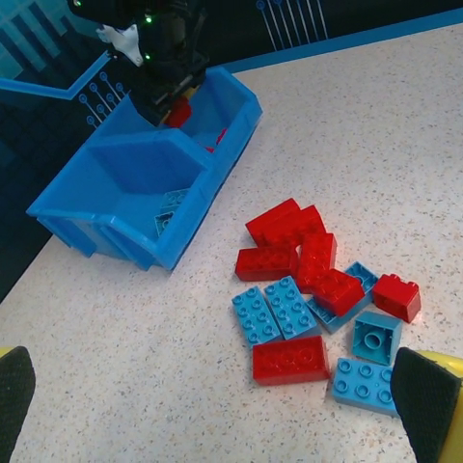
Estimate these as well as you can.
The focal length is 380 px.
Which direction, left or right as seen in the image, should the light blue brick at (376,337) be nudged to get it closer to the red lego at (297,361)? left
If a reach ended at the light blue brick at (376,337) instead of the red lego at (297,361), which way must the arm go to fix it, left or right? left
